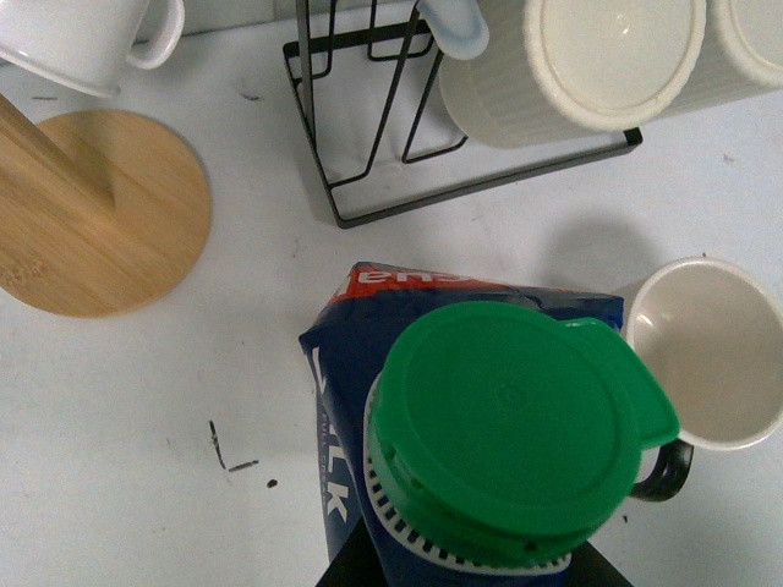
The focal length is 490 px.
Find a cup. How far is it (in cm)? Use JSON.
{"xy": [567, 70], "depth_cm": 17.8}
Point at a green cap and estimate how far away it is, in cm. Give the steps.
Location: (509, 434)
Edge pixels: (411, 326), (605, 520)
Size in the image = sqrt((605 - 411)^2 + (520 - 326)^2) = 274 px
True size: about 3.0 cm
Depth = focal length * true size / size in the image = 490 * 3.0 / 274 = 5.4 cm
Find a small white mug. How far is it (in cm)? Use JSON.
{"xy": [702, 327], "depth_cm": 28.6}
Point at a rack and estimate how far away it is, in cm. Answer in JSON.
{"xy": [629, 143], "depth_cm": 35.0}
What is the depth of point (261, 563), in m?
0.26
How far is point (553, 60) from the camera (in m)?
0.18
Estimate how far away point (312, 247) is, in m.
0.30
